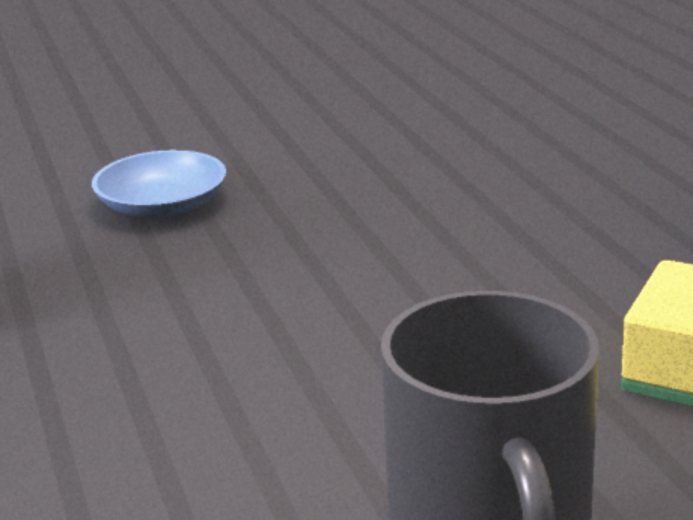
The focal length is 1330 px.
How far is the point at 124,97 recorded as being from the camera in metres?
0.988

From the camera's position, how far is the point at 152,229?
2.567 feet

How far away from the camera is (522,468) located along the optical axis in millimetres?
420

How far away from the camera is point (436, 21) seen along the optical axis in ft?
3.664

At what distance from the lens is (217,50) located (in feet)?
3.532

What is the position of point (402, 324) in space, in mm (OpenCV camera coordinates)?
(20, 23, 478)

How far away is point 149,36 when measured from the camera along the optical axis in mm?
1118

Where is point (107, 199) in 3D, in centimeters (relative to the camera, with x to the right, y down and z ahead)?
(-14.1, -3.6, 77.8)

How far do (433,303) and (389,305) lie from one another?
0.203 meters

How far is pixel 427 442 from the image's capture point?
445mm

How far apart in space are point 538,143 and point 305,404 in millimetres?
331

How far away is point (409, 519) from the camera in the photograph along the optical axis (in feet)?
1.537

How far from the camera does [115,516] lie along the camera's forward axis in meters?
0.544

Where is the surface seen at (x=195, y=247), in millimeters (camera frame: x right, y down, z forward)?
(-87, -7, 759)
